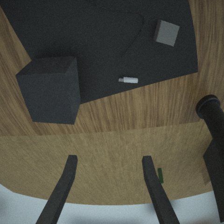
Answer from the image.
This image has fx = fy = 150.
<question>Which is the more distant of the spot at 99,135 and the plug located at 128,80?</question>
<answer>The spot at 99,135 sits farther back.</answer>
<question>Between the block located at 165,33 and the spot at 91,52, which is further from where the shot was taken?</question>
<answer>Looks like the spot at 91,52.</answer>
<question>I'd like to know which is nearer the camera: the spot at 97,164 or the box located at 50,89.</question>
<answer>That's the box located at 50,89.</answer>
<question>What is the true 3D distance from the block located at 165,33 to the box located at 50,89? Round it.</question>
<answer>About 27 centimetres apart.</answer>
<question>Does the spot at 78,16 or the spot at 126,66 sit farther from the camera?</question>
<answer>I think the spot at 126,66.</answer>
